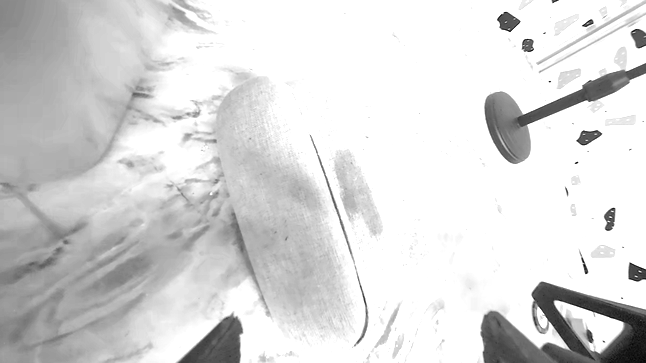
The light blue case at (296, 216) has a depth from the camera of 148 mm.
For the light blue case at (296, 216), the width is 103 mm.
